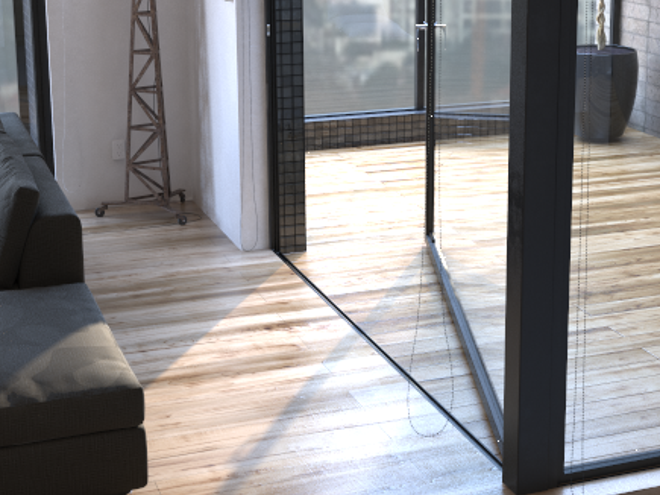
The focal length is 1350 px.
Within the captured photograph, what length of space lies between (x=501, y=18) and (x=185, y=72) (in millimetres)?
3121

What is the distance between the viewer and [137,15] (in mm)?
6529

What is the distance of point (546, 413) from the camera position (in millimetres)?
3850

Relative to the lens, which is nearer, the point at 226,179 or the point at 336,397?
the point at 336,397

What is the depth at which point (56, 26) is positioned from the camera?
663 centimetres

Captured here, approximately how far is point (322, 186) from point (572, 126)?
12.8 ft

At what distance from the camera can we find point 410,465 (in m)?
4.09

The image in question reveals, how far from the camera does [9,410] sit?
12.2 feet

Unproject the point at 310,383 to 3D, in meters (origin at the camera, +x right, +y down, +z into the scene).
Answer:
(-0.07, 0.47, 4.71)

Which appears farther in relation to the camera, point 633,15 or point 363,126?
point 363,126

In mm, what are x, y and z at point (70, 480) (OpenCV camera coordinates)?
(-717, 641, 3828)

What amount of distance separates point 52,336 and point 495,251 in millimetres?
1399

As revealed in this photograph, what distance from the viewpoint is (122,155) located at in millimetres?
6888

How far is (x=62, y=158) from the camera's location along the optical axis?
6.73m

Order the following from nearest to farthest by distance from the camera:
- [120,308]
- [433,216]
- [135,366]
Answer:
[135,366]
[120,308]
[433,216]

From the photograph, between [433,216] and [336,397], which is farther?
[433,216]

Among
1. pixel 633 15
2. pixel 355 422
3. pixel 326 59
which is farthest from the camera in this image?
pixel 326 59

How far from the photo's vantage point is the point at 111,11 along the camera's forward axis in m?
6.69

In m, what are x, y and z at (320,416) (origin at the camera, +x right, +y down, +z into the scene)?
(-0.03, 0.55, 4.44)

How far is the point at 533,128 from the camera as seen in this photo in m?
3.59

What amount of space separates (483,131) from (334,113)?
3970mm

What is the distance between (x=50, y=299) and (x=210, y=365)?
688mm

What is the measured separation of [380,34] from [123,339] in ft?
12.4
